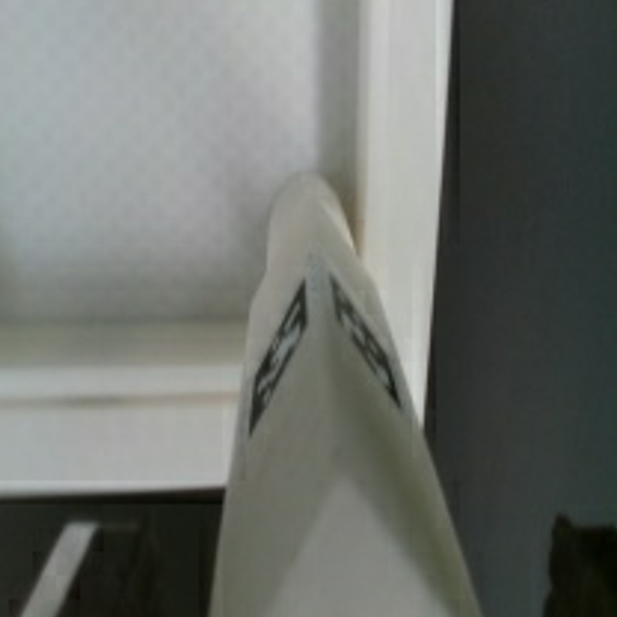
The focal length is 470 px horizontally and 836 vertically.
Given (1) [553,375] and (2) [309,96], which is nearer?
(2) [309,96]

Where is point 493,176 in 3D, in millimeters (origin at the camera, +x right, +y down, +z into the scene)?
(78, -31, 196)

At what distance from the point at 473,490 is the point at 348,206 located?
0.342 ft

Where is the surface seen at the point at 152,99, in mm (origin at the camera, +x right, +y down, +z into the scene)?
(-59, -44, 179)

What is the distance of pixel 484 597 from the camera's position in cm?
24.2

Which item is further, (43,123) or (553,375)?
(553,375)

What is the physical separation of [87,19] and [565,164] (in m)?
0.192

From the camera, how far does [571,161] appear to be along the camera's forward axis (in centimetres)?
19.7

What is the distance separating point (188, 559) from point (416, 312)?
0.127m

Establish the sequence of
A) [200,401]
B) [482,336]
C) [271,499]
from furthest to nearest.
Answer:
[482,336] > [200,401] > [271,499]

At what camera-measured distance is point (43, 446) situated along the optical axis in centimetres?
17.3

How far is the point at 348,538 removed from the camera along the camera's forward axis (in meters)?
0.060

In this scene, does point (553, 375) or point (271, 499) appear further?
point (553, 375)

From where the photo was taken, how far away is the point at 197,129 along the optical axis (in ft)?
0.598

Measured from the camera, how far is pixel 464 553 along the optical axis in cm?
23.5

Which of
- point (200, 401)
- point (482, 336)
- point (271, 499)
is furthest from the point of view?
point (482, 336)

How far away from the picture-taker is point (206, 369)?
173 mm

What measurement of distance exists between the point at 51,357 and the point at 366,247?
11.8 centimetres

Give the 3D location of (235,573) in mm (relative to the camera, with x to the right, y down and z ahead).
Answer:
(-12, 24, 75)

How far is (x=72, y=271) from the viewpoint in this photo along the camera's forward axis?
190mm

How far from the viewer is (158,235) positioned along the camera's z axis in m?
0.189

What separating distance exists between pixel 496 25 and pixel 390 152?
6.0 centimetres

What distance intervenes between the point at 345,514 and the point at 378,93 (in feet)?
0.376
